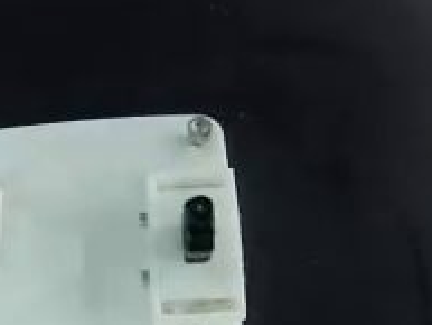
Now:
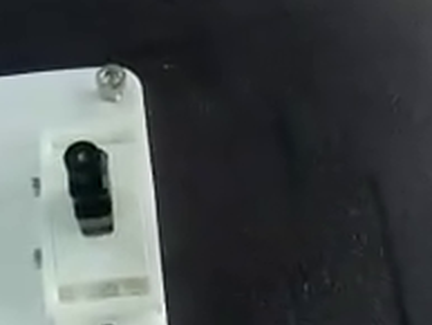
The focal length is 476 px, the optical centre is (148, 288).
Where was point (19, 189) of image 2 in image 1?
[125, 220]
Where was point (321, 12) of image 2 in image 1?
[370, 63]
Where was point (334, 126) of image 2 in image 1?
[380, 169]
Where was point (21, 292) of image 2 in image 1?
[126, 305]
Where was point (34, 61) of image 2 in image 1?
[127, 104]
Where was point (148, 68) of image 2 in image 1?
[225, 115]
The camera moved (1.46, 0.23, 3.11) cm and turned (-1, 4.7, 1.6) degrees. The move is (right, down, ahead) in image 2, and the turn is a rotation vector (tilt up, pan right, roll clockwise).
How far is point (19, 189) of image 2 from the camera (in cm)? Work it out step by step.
In image 1: (125, 220)
Lens distortion: too large to triangulate
Depth ≈ 13.7 cm
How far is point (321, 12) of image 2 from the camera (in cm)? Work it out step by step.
In image 1: (370, 63)
Lens distortion: too large to triangulate
Depth ≈ 16.6 cm
